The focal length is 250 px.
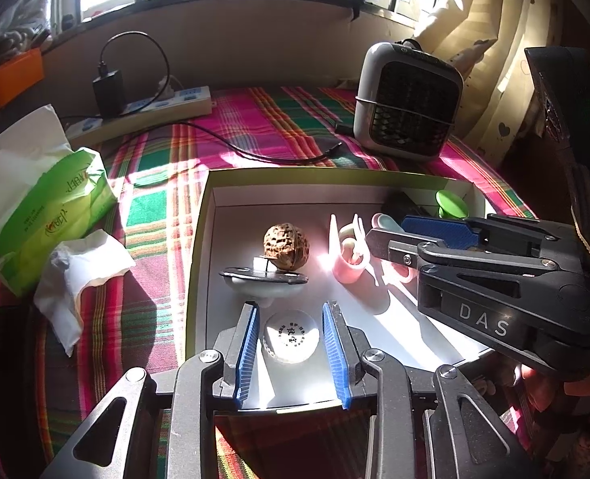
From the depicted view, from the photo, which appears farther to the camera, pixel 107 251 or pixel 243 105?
pixel 243 105

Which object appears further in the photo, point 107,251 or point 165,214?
point 165,214

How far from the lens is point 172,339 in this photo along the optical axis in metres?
0.12

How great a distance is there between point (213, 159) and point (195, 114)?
128 mm

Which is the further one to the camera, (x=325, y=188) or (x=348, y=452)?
(x=325, y=188)

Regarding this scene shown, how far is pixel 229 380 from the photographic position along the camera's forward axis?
6.9 centimetres

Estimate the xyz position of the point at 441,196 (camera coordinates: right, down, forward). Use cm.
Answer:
(12.1, -3.6, 17.8)

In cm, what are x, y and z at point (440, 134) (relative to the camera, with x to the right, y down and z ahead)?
(16.5, -11.9, 22.8)

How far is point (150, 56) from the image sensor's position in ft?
1.04

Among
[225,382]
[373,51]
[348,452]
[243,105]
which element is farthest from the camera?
[243,105]

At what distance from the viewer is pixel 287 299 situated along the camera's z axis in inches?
5.58

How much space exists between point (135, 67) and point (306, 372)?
54.5 cm

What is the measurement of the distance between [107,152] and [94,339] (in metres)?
0.24

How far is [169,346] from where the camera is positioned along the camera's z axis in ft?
0.38

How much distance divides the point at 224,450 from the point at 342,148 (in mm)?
288

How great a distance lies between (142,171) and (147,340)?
0.17 meters

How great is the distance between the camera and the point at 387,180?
184 mm

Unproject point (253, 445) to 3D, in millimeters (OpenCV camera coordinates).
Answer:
(-20, 101, 90)

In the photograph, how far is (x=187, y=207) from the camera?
0.18 metres

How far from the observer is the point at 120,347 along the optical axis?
10.9cm

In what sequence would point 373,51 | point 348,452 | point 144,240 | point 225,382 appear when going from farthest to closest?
point 373,51, point 144,240, point 348,452, point 225,382

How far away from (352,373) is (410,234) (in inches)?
3.36

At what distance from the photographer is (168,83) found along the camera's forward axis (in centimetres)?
28.6
